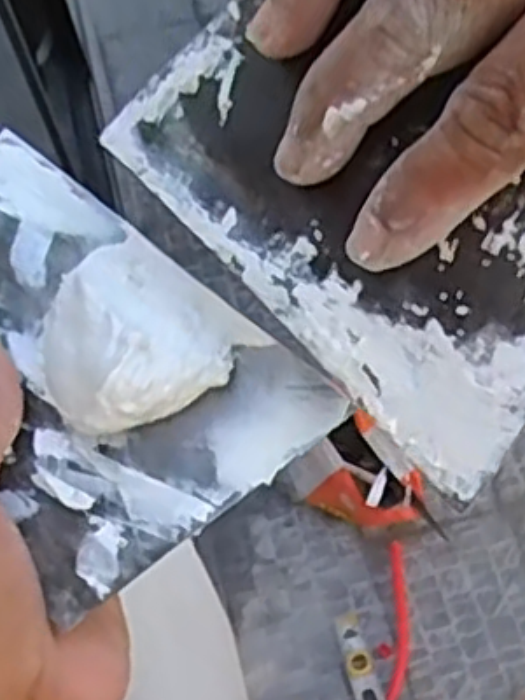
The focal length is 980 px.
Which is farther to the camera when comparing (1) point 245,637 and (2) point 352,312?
(1) point 245,637

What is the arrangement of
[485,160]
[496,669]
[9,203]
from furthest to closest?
[496,669] → [9,203] → [485,160]

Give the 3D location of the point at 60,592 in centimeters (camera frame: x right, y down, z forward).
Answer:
(-5.4, 6.5, 26.3)

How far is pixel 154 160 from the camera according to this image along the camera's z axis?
27.8cm

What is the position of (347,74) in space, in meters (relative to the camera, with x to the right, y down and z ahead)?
(0.019, -0.060, 0.225)

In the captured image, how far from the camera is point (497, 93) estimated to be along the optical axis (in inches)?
8.26

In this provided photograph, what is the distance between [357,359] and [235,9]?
99mm

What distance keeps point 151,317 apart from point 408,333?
0.077m

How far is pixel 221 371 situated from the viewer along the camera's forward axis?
0.894 ft

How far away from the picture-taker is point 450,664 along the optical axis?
1970 millimetres

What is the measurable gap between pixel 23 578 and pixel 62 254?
4.09 inches

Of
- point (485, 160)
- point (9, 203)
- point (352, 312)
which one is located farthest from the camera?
point (9, 203)

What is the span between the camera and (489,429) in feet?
0.729

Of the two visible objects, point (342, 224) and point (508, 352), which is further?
point (342, 224)

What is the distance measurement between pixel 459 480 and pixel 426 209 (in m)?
0.062

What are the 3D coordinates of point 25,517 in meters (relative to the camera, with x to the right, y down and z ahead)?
(-0.065, 0.047, 0.275)

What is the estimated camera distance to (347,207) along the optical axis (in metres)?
0.249

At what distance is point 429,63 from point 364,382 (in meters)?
0.073

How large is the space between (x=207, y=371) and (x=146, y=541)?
4.9cm

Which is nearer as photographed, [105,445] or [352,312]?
[352,312]

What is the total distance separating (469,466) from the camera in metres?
0.223

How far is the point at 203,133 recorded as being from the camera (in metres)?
0.272

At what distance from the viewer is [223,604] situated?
2034 mm
